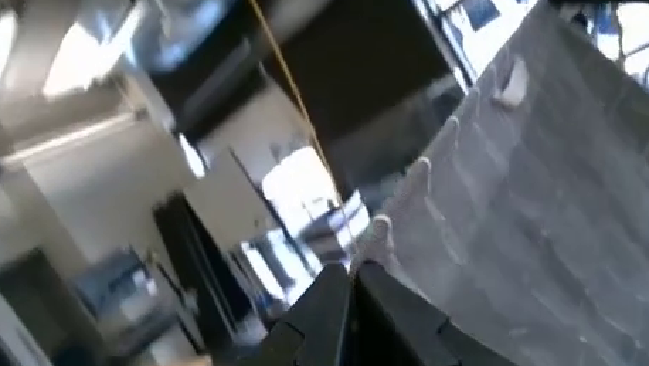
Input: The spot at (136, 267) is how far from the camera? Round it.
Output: around 3.4 metres
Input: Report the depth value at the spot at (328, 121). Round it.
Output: around 3.1 metres
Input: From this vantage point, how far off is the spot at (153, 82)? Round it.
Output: around 3.8 metres
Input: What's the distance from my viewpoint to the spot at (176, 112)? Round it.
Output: around 3.7 metres
